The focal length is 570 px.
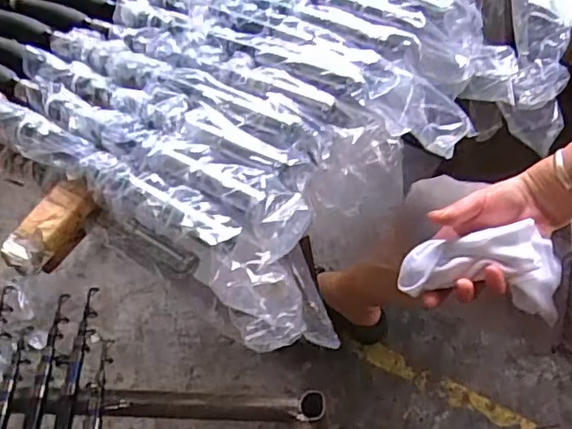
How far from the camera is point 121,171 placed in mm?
505

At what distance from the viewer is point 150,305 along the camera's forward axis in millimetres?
1113

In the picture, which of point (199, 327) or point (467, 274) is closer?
point (467, 274)

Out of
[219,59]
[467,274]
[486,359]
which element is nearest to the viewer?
[467,274]

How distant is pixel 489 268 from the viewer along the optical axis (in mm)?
490

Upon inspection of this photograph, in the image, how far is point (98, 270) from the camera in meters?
1.174

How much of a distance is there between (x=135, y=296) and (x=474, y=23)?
2.675 feet

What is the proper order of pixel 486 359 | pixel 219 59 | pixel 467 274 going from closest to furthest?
1. pixel 467 274
2. pixel 219 59
3. pixel 486 359

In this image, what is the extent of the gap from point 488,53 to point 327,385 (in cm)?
65.5

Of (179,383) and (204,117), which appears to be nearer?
(204,117)

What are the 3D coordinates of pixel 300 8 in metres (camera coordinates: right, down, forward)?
(0.015, -0.212, 0.588)

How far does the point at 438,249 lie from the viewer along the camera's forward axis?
511 millimetres

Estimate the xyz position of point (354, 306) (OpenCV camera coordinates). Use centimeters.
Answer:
(11.2, 15.1, 92.5)

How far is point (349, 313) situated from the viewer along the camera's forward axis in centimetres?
93.8

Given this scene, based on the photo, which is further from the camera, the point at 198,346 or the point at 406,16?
the point at 198,346

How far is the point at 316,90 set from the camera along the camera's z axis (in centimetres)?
53.0

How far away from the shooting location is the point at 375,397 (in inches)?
39.16

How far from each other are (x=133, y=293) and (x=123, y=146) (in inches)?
26.80

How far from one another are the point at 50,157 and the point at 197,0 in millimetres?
225

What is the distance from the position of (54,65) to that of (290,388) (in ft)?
2.231

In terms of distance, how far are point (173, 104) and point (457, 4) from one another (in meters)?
0.307

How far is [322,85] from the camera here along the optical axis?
21.01 inches

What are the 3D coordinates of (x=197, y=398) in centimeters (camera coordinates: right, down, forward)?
(-8.1, 16.9, 52.7)
